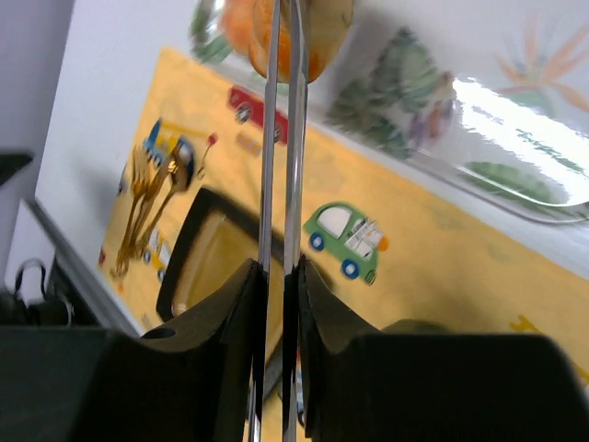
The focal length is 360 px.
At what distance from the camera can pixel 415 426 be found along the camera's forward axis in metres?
0.03

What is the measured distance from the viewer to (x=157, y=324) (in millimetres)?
509

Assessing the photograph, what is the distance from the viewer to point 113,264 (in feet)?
1.86

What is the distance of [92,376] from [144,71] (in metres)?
0.57

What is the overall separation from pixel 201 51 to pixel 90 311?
1.534 feet

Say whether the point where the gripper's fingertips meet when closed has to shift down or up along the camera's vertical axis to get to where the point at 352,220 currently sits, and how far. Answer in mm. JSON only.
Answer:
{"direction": "up", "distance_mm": 22}

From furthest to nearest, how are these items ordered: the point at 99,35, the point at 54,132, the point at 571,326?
the point at 54,132 → the point at 99,35 → the point at 571,326

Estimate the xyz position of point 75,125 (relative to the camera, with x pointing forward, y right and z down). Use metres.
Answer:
(0.630, -0.387, -0.178)

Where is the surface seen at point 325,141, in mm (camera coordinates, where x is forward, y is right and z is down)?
(346, 29, -82)

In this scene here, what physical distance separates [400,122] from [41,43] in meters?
0.69

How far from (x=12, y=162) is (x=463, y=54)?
45.9 cm

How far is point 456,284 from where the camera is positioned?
0.28 m

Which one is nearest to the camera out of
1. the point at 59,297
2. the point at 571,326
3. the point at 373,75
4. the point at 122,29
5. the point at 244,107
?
the point at 571,326

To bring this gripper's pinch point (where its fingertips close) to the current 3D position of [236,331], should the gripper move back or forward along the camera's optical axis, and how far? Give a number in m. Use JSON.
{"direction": "back", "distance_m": 0.070}

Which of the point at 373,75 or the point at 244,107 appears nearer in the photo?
the point at 373,75

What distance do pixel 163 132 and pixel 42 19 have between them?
1.262ft

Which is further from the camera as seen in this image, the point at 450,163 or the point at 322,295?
the point at 450,163

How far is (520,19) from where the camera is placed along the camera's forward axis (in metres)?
0.25

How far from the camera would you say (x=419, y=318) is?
30.1 cm

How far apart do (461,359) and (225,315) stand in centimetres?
6.4

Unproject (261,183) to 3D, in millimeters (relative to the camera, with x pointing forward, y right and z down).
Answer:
(366, -33, -43)

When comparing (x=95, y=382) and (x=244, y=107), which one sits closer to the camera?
(x=95, y=382)

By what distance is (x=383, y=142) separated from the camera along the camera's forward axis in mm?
312

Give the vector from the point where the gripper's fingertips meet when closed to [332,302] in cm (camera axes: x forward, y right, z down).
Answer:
(-5.3, 1.6, 0.4)

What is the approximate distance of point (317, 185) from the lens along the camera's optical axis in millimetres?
354

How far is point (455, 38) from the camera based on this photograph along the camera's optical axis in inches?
10.76

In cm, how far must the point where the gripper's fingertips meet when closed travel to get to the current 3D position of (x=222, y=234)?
28.1
